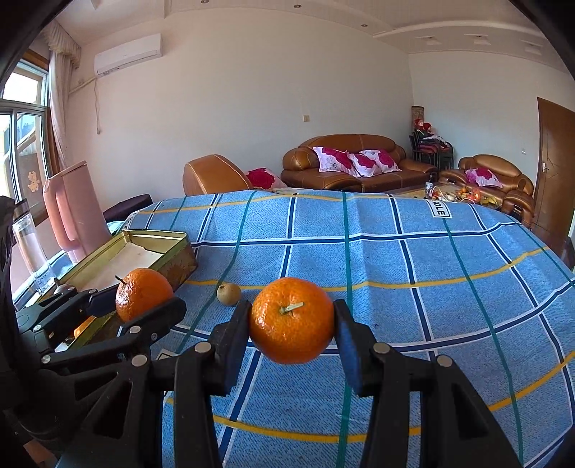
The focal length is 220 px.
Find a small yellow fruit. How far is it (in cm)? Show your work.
Location: (228, 293)
Edges: (216, 294), (241, 294)
Size in pixels = 241 - 216 = 25 px
Physical size ≈ 2.7 cm
Depth = focal length · physical size / size in pixels = 220 · 2.7 / 25 = 23.8 cm
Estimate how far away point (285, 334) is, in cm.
9.2
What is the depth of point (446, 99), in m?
2.469
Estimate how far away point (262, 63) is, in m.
1.950
